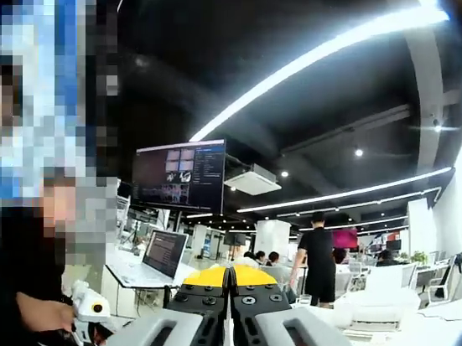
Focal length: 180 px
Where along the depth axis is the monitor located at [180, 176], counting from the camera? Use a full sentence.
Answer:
Looking through the camera, the monitor located at [180, 176] is about 87.0cm away.
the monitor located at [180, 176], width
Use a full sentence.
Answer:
The physical width of the monitor located at [180, 176] comes out to 34.0cm.
